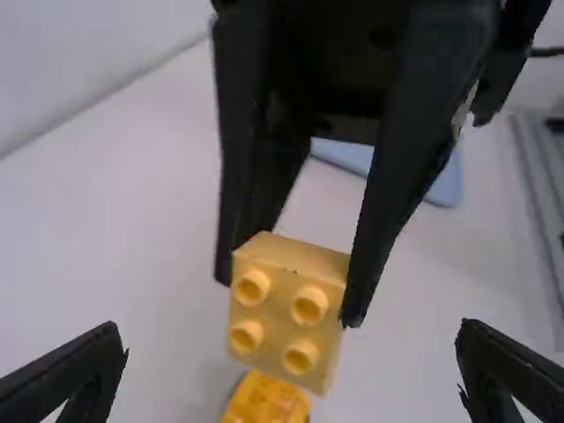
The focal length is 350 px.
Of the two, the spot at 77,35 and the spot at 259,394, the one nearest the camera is the spot at 259,394.
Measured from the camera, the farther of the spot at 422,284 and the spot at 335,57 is the spot at 422,284.
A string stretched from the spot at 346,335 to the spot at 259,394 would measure 0.111 meters.
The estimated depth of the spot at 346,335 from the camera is 0.338 meters.
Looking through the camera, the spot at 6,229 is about 0.342 meters away.
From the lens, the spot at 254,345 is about 0.095 meters away.
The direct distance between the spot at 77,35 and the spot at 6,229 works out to 0.286 meters.
